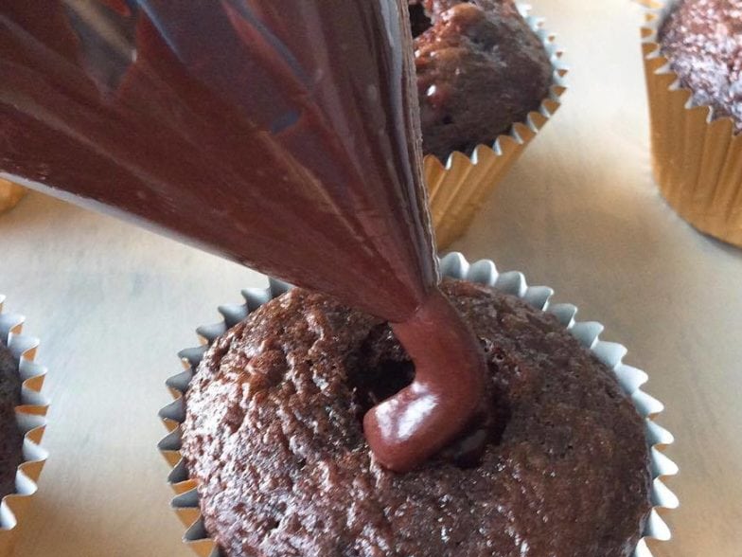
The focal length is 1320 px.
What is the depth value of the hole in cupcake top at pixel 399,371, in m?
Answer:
0.188 m
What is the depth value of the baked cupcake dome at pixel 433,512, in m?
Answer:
0.173 m
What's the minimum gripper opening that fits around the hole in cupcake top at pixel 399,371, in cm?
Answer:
2.4 cm
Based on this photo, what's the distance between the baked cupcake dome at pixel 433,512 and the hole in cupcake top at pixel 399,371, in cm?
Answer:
2.4 cm
